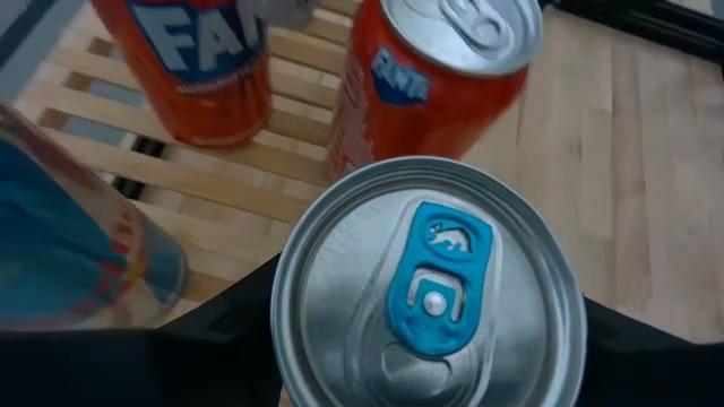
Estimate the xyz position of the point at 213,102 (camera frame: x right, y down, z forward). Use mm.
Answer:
(-69, -48, 166)

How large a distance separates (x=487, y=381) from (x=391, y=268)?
0.024 metres

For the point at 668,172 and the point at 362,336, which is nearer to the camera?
the point at 362,336

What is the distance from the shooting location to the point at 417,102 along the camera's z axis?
0.379ft

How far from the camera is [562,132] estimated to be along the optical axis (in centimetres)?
48.4

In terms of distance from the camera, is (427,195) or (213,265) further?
(213,265)

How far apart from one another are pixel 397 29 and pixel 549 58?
0.525 m

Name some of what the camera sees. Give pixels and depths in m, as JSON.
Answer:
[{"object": "can lid", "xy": [428, 282], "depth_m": 0.062}]

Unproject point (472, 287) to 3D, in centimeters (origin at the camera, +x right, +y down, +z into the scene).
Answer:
(1.9, 1.4, 6.3)

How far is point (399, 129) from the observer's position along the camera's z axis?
12.9 centimetres

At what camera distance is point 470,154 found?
1.460ft

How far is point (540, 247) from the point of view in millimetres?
69

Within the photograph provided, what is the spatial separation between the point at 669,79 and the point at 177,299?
724 mm

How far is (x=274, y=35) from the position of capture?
0.245 metres

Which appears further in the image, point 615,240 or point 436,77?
point 615,240

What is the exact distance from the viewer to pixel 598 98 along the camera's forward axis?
0.519 meters

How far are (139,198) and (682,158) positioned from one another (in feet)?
2.137

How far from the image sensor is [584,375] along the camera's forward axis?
0.207ft
